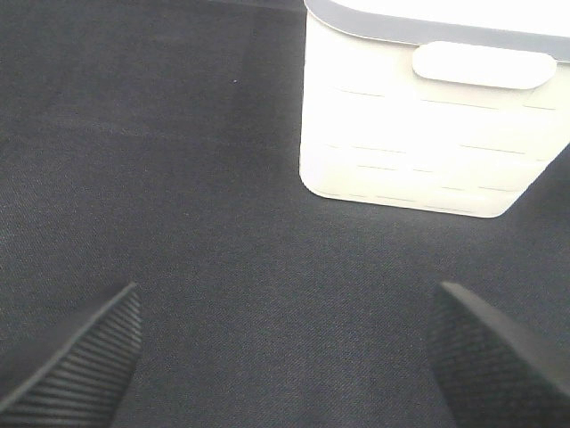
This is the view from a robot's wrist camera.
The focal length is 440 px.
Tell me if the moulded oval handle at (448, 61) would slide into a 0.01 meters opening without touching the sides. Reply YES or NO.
NO
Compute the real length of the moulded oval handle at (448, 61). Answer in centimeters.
9.2 centimeters
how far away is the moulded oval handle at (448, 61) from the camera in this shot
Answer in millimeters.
293 millimeters
